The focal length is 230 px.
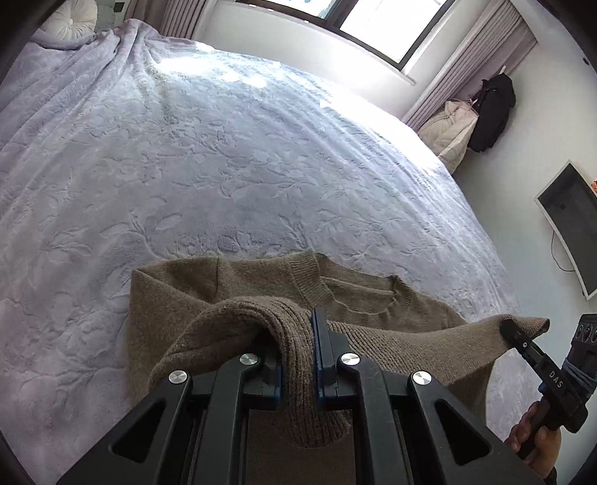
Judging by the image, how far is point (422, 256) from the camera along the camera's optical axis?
14.59 inches

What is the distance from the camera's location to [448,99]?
4.383 ft

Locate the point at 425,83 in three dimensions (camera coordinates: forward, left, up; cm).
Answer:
(133.4, -102.0, 131.2)

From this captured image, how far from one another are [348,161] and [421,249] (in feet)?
0.79

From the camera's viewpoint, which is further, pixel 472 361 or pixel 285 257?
pixel 285 257

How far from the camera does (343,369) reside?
74mm

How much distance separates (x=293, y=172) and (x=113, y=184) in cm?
26.9

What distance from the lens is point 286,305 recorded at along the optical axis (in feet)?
0.35

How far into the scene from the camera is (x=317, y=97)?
2.384 feet

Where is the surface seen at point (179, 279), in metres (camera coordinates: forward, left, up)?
(0.179, 0.103, -0.031)

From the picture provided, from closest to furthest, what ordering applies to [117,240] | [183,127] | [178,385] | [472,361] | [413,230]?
[178,385] → [472,361] → [117,240] → [183,127] → [413,230]

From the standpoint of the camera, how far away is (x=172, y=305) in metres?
0.16

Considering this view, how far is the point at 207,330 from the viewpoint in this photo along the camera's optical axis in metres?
0.11

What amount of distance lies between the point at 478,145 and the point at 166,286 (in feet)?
6.63

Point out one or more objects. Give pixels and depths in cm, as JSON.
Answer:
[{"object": "bed", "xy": [223, 167], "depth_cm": 30.1}, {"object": "brown sweater", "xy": [177, 298], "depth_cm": 16.2}]

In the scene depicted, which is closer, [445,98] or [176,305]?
[176,305]

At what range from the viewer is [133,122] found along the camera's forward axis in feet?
0.96

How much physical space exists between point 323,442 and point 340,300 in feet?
0.59
